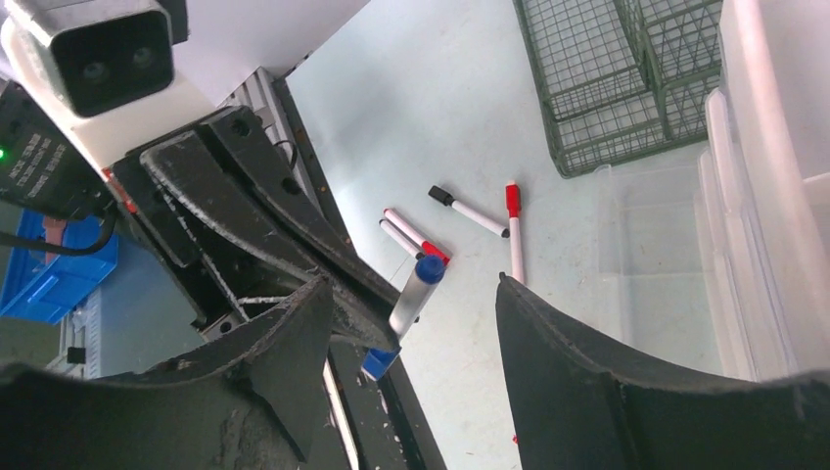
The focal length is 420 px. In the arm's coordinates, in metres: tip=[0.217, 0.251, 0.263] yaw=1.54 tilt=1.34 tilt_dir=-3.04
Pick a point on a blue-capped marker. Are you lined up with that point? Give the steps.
Blue-capped marker: pixel (428, 274)
Going straight down, the gripper lands at: (559, 362)
Error right in the image ≈ 0.011 m, after correcting for the viewing angle (in raw pixels, the point is left of the landing spot)
Error up in the image ≈ -0.002 m
Image right, in the arm's axes = (cos(yaw), sin(yaw)) = (cos(1.54), sin(1.54)) = (0.031, 1.000)
Image up, in the arm's axes = (-sin(yaw), cos(yaw)) = (-1.000, 0.031)
Move = error right * image right + error up * image up = 0.011 * (0.031, 1.000) + (-0.002) * (-1.000, 0.031) = (0.002, 0.011) m
Target = tip + move = (0.217, 0.251) + (0.002, 0.011) = (0.219, 0.262) m
Distance to move = sqrt(0.002^2 + 0.011^2) = 0.011 m
Lined up (within 0.02 m)? 0.011 < 0.02, so yes
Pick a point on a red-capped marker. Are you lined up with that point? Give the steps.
Red-capped marker: pixel (511, 191)
Going straight down, the gripper lands at: (559, 362)
Error right in the image ≈ -0.022 m
Error up in the image ≈ 0.161 m
Image right, in the arm's axes = (cos(yaw), sin(yaw)) = (cos(1.54), sin(1.54)) = (0.031, 1.000)
Image up, in the arm's axes = (-sin(yaw), cos(yaw)) = (-1.000, 0.031)
Move = error right * image right + error up * image up = -0.022 * (0.031, 1.000) + 0.161 * (-1.000, 0.031) = (-0.162, -0.017) m
Target = tip + move = (0.217, 0.251) + (-0.162, -0.017) = (0.055, 0.234) m
Distance to move = sqrt((-0.162)^2 + (-0.017)^2) = 0.163 m
Lined up (within 0.02 m)? 0.163 >= 0.02, so no
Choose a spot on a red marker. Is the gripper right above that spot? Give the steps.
Red marker: pixel (419, 237)
Going straight down, the gripper lands at: (559, 362)
Error right in the image ≈ -0.130 m
Error up in the image ≈ 0.139 m
Image right, in the arm's axes = (cos(yaw), sin(yaw)) = (cos(1.54), sin(1.54)) = (0.031, 1.000)
Image up, in the arm's axes = (-sin(yaw), cos(yaw)) = (-1.000, 0.031)
Move = error right * image right + error up * image up = -0.130 * (0.031, 1.000) + 0.139 * (-1.000, 0.031) = (-0.143, -0.126) m
Target = tip + move = (0.217, 0.251) + (-0.143, -0.126) = (0.074, 0.125) m
Distance to move = sqrt((-0.143)^2 + (-0.126)^2) = 0.191 m
Lined up (within 0.02 m)? 0.191 >= 0.02, so no
